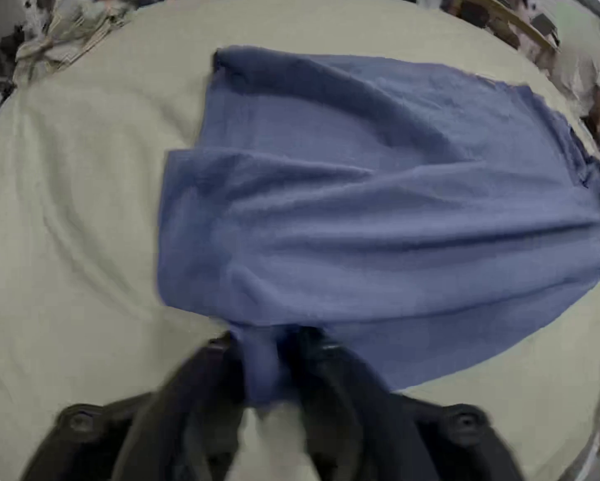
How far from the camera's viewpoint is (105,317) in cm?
9.9

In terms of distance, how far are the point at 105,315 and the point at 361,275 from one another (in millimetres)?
152

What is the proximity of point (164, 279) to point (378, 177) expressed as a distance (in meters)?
0.138

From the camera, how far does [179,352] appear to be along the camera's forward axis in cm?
10.0

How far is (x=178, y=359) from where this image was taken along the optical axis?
9.9 centimetres

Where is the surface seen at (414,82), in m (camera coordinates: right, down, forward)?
(0.115, -0.147, 0.178)

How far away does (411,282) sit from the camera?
0.139 meters

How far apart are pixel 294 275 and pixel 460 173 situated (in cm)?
14.3

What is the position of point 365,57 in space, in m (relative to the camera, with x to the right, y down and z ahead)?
(0.075, -0.188, 0.194)

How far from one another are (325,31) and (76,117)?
32.8cm

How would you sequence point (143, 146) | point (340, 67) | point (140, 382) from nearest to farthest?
point (140, 382), point (143, 146), point (340, 67)

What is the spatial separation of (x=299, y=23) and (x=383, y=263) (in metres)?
0.336

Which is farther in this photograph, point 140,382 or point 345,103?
point 345,103

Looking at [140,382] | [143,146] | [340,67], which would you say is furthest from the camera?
[340,67]

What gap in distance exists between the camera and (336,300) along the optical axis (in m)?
0.126

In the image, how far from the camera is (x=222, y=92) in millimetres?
162

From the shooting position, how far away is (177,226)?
117 mm

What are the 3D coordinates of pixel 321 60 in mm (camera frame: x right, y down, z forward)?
(27, -172, 185)

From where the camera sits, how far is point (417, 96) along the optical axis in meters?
0.171

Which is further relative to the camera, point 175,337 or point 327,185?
point 327,185

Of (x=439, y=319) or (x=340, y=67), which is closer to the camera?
(x=439, y=319)

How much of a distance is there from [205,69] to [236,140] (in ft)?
0.390

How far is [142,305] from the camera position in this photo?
0.346ft
